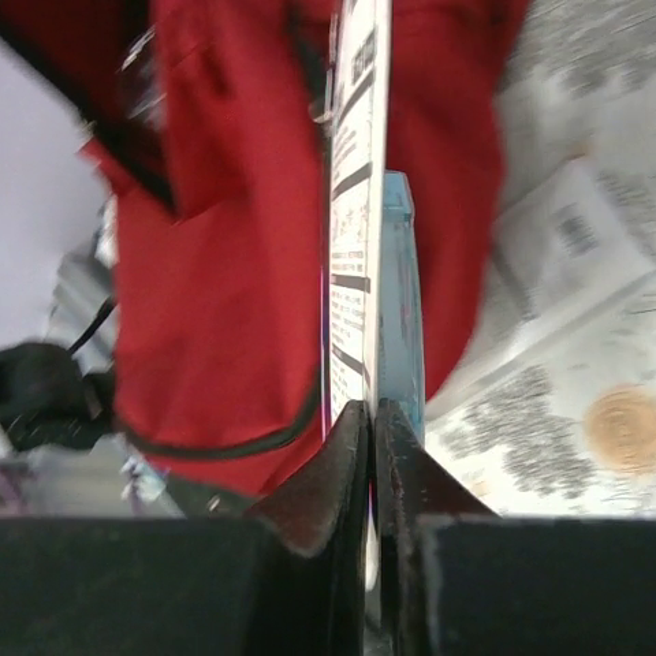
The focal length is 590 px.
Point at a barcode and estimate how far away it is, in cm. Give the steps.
Position in the image: (574, 228)
Edge pixels: (562, 208), (587, 252)
Span in the image = sqrt((587 - 562)^2 + (252 - 208)^2) = 51 px
True span: about 2.7 cm
Depth = focal length * true span / span in the image = 590 * 2.7 / 51 = 31.2 cm
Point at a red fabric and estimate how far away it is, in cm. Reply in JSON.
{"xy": [216, 354], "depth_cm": 32.9}
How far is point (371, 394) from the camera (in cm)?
12.9
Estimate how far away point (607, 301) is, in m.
0.293
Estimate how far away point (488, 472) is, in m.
0.337
